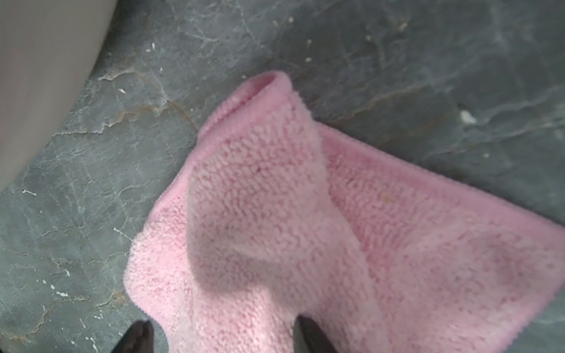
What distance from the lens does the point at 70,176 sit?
0.163m

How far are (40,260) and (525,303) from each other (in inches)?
10.43

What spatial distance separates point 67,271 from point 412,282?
20.7cm

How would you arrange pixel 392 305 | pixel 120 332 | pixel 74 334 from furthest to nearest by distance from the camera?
pixel 74 334 → pixel 120 332 → pixel 392 305

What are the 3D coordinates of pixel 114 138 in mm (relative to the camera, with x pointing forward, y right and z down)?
(144, -87, -18)

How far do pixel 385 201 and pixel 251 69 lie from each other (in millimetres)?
64

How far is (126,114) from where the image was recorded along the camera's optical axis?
0.137 metres

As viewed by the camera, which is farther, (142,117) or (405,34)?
(142,117)

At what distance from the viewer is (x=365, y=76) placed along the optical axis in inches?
4.16

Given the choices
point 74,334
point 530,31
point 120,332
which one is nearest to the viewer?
point 530,31

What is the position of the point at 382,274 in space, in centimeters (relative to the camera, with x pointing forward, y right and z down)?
(11.5, 3.2, 3.1)

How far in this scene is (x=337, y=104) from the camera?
0.110 m

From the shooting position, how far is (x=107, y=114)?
0.461 ft

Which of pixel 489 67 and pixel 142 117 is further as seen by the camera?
pixel 142 117

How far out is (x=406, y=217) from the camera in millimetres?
110

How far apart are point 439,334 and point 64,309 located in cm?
23.6

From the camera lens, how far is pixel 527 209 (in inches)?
4.17

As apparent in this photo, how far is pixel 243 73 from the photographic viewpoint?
11.6 centimetres

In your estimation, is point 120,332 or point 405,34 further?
point 120,332

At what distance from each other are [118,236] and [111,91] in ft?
0.255

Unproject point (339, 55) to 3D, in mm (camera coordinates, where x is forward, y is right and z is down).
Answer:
(105, 18, -38)

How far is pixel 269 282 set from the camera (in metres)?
0.103

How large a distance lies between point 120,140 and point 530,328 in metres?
0.173
